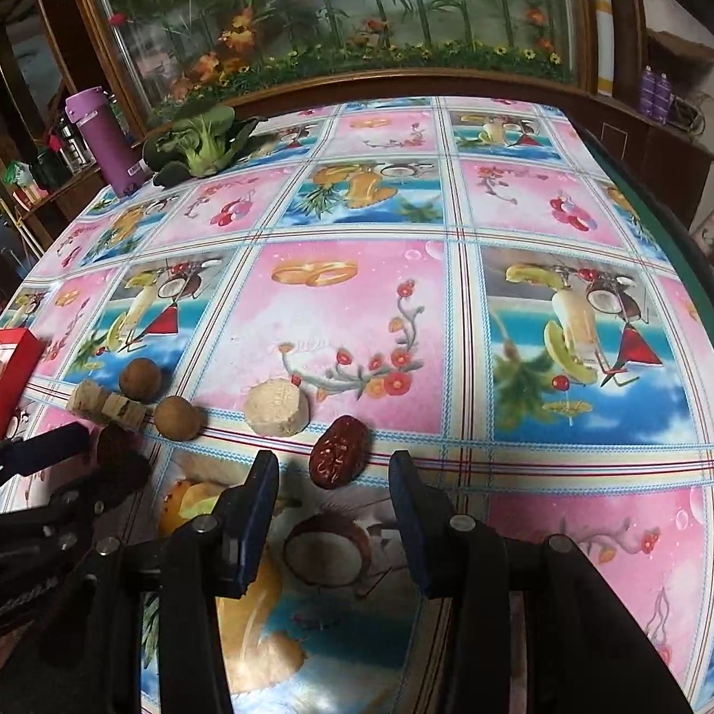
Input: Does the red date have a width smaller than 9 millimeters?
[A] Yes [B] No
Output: [B] No
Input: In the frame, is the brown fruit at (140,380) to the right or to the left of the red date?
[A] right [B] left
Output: [B] left
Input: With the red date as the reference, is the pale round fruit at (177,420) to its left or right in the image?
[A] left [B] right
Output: [A] left
